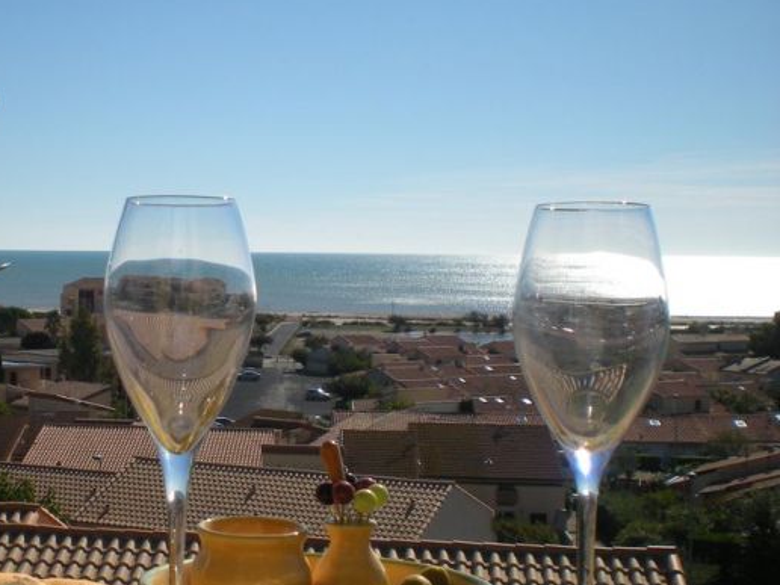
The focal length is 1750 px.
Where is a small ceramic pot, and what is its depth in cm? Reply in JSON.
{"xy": [250, 563], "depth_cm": 88.9}
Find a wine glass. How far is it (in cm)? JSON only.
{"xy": [179, 386], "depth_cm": 80.2}
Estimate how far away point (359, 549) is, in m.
0.915
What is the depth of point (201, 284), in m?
0.802
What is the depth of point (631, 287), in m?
0.803
